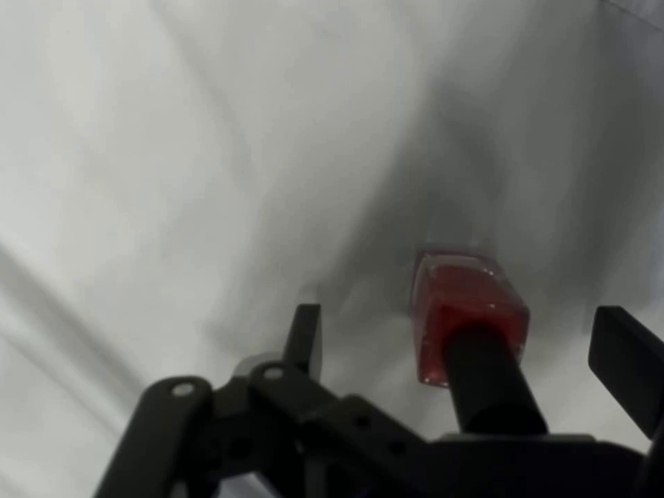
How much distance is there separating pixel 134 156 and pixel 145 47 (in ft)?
0.109

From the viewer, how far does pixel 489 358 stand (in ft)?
0.377

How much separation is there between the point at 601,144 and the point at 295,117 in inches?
3.78

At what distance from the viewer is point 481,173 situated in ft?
0.523

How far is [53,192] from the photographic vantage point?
0.170 metres

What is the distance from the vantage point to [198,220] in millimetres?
170

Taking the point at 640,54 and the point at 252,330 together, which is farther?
the point at 252,330

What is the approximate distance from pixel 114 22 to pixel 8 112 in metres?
0.045

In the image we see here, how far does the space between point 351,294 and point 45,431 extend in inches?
4.92

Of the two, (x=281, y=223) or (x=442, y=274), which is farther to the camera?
(x=281, y=223)

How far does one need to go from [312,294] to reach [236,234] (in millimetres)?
33

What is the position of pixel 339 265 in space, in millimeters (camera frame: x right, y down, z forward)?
(3, 6, 172)

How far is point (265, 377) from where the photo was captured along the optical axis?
0.114 metres

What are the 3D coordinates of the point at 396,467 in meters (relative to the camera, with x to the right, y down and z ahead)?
(0.010, 0.034, 0.079)

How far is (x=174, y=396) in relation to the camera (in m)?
0.106

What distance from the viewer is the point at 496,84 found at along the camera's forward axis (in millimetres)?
152

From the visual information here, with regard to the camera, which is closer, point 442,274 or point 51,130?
point 442,274

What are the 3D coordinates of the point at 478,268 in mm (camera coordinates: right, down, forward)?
(45, 6, 152)

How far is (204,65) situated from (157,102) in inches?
0.75

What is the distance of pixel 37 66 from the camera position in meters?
0.160

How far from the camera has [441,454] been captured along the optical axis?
81 mm
